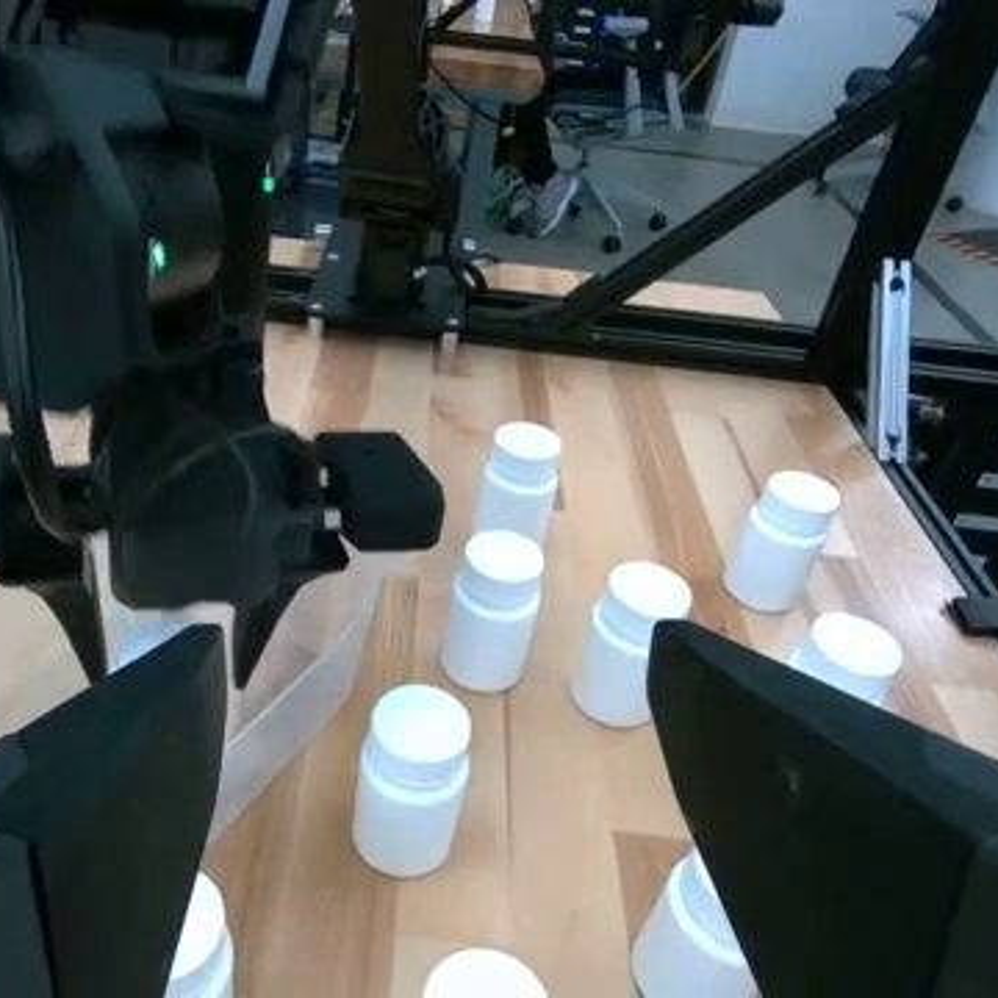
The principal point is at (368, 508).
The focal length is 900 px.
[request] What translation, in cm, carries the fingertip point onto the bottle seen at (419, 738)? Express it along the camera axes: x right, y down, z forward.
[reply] (0.9, 6.1, 20.4)
